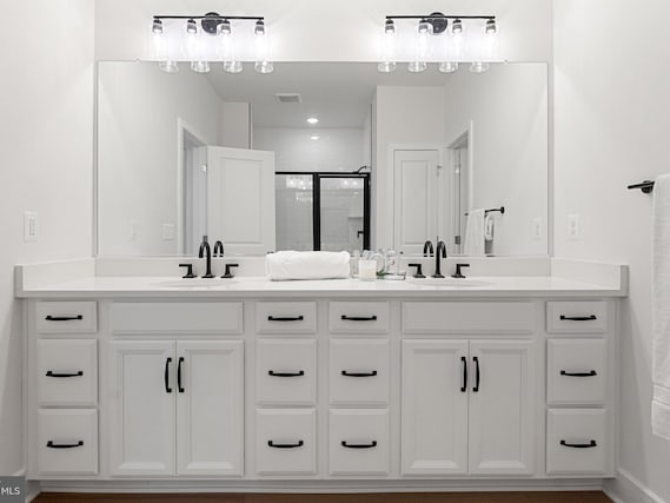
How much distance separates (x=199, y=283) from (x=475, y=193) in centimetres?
148

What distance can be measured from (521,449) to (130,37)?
8.89 feet

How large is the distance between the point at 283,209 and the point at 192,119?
67cm

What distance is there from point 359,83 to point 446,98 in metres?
0.46

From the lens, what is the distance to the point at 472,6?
2.69 metres

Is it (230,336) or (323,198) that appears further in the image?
(323,198)

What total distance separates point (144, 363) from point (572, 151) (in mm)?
2184

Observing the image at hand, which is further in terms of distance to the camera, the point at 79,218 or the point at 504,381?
the point at 79,218

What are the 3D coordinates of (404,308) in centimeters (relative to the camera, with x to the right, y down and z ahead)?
(28, 23, 202)

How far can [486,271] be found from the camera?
8.76 feet

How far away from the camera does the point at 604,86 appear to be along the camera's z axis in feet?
7.09

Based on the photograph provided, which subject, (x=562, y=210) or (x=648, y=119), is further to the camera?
(x=562, y=210)

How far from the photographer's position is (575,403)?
80.8 inches

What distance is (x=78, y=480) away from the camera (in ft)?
6.60

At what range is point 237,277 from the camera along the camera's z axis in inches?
102

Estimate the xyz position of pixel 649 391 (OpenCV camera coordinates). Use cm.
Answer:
(117, 52, 190)

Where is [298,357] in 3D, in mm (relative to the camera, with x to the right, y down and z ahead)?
(-147, 423, 1998)

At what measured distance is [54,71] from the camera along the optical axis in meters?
2.18

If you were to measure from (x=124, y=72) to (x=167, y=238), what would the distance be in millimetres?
900

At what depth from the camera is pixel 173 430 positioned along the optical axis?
198 centimetres

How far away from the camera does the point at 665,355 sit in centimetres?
168
